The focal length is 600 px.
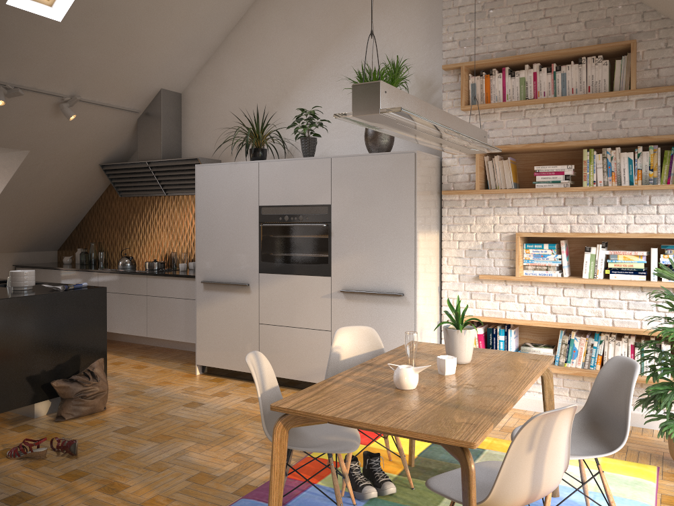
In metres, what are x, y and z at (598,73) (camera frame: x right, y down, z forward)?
(1.94, -1.33, 4.35)

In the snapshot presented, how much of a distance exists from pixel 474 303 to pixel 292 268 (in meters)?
1.55

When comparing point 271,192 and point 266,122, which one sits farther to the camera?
point 266,122

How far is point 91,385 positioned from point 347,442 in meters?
2.57

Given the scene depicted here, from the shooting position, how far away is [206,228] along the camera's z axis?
220 inches

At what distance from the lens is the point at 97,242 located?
296 inches

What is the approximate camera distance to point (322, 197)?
195 inches

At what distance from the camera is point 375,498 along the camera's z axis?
3.15m

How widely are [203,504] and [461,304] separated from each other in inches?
103

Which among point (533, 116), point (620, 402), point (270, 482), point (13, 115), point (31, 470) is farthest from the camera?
point (13, 115)

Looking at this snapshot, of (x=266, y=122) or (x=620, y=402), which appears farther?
(x=266, y=122)

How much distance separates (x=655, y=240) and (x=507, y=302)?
1.17m

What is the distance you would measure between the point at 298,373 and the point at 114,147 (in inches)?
142

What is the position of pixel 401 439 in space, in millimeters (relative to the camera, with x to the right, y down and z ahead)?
(425, 1229, 3997)

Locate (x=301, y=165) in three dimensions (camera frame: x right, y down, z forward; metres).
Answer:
(-0.31, -0.74, 5.04)

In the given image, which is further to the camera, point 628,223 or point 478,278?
point 478,278

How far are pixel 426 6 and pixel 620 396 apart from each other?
382cm

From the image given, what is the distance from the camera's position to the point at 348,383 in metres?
2.60

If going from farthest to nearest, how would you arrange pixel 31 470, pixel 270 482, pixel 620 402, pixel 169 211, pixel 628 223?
pixel 169 211 → pixel 628 223 → pixel 31 470 → pixel 620 402 → pixel 270 482

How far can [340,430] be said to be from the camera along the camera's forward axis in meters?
2.94

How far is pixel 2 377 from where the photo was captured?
4.22m

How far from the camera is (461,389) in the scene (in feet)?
8.19

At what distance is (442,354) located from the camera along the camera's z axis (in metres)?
3.17
